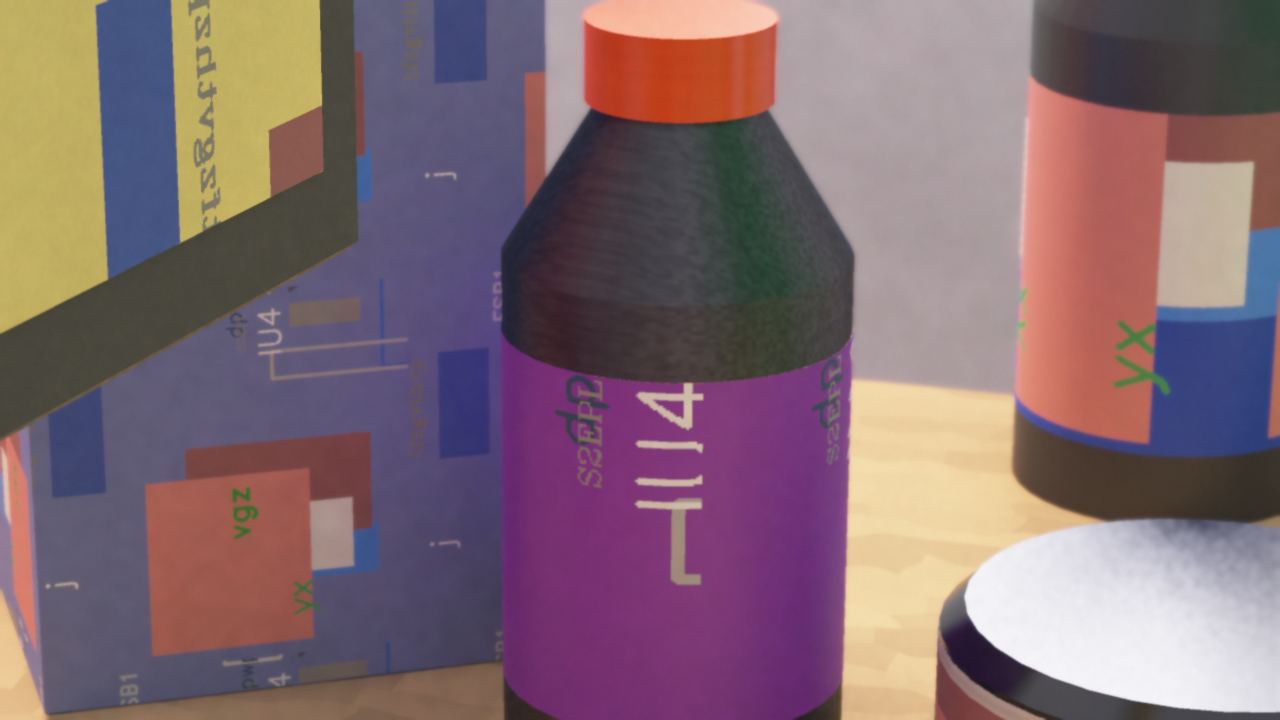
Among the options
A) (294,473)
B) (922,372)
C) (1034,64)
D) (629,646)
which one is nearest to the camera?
(629,646)

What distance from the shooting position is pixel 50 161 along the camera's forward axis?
338 millimetres

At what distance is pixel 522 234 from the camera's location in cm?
52.5

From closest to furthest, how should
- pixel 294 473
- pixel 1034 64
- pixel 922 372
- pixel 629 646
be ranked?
1. pixel 629 646
2. pixel 294 473
3. pixel 1034 64
4. pixel 922 372

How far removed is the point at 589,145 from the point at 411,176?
0.051m

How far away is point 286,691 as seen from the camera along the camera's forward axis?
58.1cm

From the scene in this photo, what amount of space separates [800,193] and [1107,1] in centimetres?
13.6

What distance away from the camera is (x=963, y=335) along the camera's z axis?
1.104 meters

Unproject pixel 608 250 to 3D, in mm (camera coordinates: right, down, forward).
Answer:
(-5, -17, 511)

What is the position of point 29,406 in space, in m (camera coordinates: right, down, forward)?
(-0.062, 0.005, 0.342)

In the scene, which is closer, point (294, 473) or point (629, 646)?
point (629, 646)

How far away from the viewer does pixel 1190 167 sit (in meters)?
0.633

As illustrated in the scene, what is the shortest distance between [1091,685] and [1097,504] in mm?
162

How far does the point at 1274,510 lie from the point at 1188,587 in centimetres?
13.0

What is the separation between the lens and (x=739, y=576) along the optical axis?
0.523 m

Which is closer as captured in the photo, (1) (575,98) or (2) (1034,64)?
(2) (1034,64)

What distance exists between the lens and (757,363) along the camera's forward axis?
512 millimetres

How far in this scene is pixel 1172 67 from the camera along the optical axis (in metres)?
0.628

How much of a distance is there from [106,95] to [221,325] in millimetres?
213

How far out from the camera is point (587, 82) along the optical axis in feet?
1.705

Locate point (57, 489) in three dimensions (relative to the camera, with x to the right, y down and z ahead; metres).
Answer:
(-0.096, 0.021, 0.558)

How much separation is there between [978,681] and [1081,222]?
15.6 centimetres

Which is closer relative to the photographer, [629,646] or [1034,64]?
[629,646]
